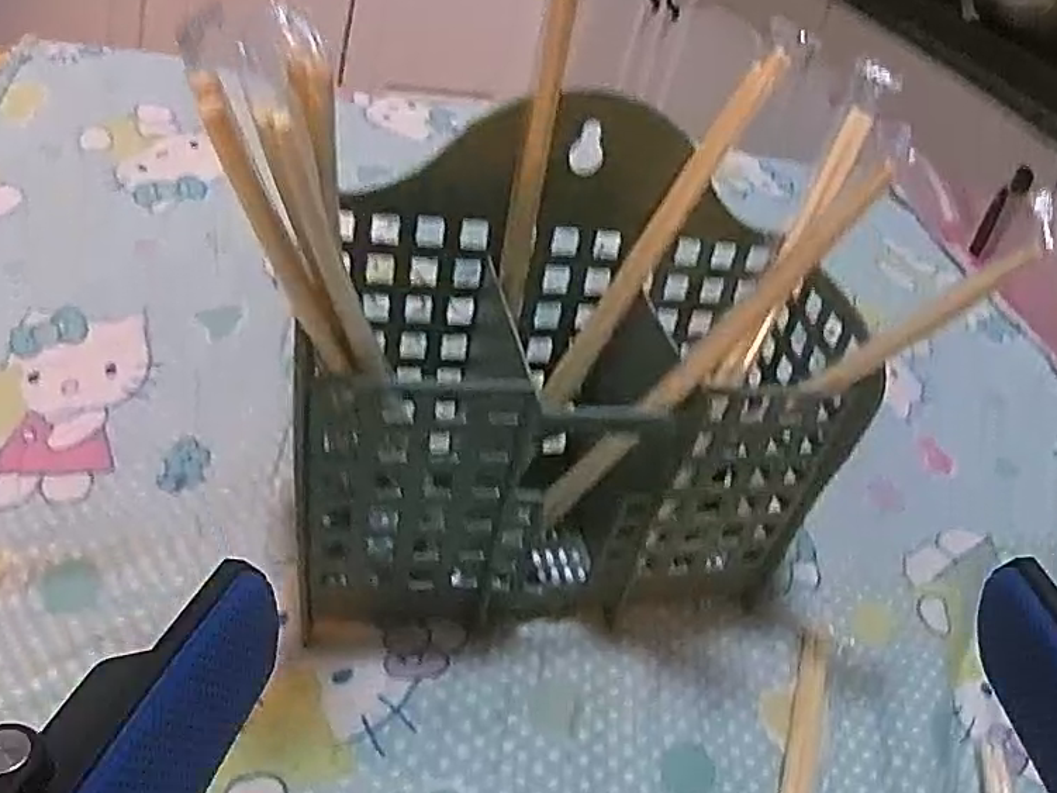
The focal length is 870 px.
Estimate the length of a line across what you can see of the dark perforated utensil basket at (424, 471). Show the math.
True size ≈ 16.3 cm
Edge pixels: (560, 120), (602, 608)
Size in pixels = √((602 − 560)² + (608 − 120)²) = 490 px
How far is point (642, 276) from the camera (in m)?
0.28
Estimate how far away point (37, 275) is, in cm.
34.6
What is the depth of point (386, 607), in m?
0.26
